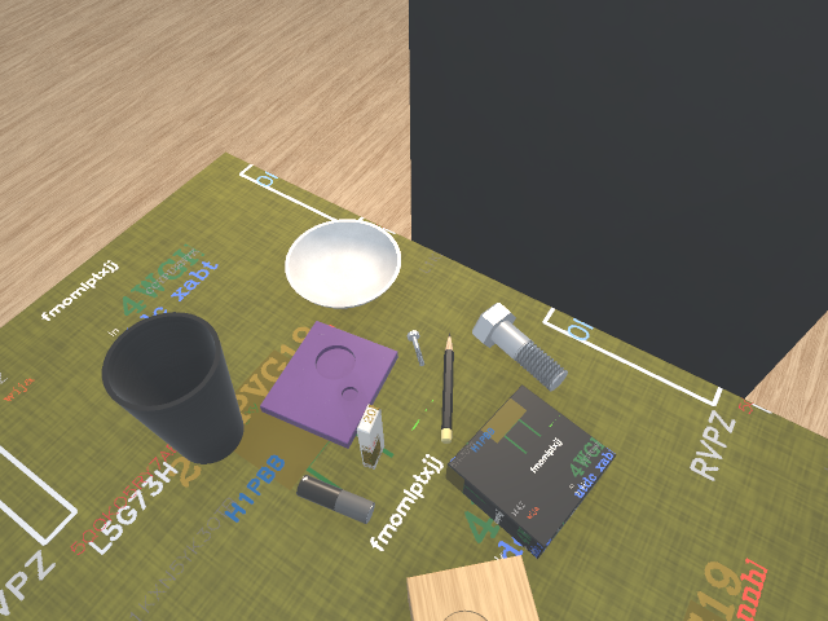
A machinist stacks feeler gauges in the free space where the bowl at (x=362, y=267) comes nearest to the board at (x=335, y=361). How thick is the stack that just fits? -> About 0.5 inches.
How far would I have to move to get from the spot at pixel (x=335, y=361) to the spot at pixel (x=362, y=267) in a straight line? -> About 3.7 inches.
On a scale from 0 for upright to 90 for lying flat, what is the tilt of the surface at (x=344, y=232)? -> About 36 deg.
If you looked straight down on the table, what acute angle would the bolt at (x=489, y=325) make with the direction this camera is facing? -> About 41 deg.
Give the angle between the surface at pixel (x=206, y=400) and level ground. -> About 84 deg.
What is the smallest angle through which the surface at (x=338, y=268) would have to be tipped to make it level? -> About 0 deg.
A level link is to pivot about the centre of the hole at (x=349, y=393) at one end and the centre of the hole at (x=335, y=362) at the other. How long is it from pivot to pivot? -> About 1.2 inches.
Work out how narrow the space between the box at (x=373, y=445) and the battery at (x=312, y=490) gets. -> About 0.9 inches.
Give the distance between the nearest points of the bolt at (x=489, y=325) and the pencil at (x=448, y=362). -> About 0.7 inches.
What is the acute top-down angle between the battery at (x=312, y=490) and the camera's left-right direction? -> About 22 deg.
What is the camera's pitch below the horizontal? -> About 54 deg.
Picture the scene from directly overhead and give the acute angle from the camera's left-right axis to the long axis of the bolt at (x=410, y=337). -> About 76 deg.
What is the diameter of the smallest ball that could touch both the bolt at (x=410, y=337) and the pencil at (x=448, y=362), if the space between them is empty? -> About 0.6 inches.
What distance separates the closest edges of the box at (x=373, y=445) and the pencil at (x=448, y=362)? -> About 1.5 inches.
